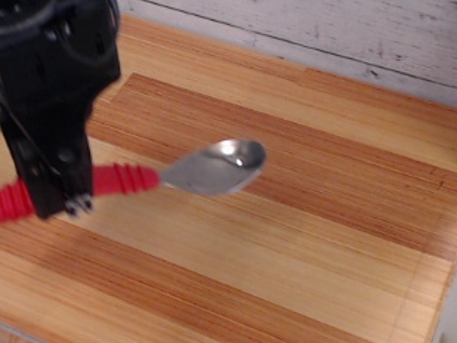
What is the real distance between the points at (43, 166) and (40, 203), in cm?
2.3
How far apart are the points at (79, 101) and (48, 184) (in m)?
0.04
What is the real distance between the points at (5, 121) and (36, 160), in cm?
4.4
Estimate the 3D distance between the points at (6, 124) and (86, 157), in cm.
4.8
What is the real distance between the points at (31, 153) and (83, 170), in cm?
2.4
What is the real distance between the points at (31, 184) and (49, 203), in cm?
2.7
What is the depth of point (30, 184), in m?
0.36
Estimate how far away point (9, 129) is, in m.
0.39
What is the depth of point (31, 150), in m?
0.35
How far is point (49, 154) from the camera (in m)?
0.33
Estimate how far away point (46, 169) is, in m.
0.36
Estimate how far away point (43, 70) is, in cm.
33.7
